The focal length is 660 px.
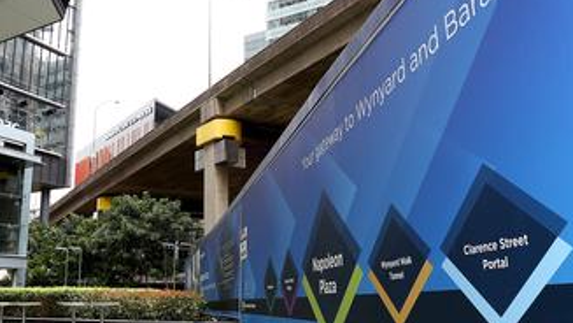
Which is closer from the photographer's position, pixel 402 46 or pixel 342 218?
pixel 402 46

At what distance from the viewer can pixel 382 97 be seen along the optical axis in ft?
15.9

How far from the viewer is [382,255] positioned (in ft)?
15.5

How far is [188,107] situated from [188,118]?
91 centimetres

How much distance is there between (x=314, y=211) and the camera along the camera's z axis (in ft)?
23.0

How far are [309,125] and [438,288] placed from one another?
3816mm

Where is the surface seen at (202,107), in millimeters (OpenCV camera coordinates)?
(-3747, -2369, 28799)

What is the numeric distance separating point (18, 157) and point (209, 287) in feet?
54.9

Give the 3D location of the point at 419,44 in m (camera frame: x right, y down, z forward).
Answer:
(0.83, -0.74, 4.17)

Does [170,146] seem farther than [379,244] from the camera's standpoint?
Yes

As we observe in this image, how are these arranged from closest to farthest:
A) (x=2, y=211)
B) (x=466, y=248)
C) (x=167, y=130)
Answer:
(x=466, y=248), (x=2, y=211), (x=167, y=130)

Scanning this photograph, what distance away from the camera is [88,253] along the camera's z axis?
3101 centimetres

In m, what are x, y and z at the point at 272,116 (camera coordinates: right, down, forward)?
(-0.63, -1.90, 27.76)

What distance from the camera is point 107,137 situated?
74.0m

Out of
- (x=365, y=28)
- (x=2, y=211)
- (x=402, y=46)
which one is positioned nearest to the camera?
(x=402, y=46)

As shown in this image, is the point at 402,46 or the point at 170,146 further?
the point at 170,146

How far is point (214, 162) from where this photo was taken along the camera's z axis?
2775cm

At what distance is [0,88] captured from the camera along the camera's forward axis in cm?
5800

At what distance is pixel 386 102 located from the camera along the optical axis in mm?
4746

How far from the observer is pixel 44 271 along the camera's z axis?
37.5m

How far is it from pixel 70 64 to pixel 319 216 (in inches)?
2626

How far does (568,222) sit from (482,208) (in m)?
0.70

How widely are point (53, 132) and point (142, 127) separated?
913 cm
